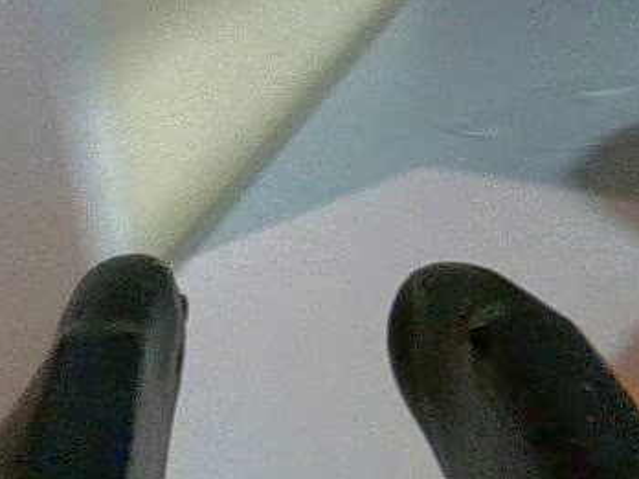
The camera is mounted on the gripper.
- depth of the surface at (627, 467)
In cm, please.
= 6.4
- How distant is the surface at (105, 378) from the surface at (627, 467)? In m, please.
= 0.045
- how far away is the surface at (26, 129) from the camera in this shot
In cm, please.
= 24.4
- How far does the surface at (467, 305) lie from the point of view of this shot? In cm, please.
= 8.6
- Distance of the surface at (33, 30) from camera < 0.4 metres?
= Yep
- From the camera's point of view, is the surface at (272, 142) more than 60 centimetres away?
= Nope
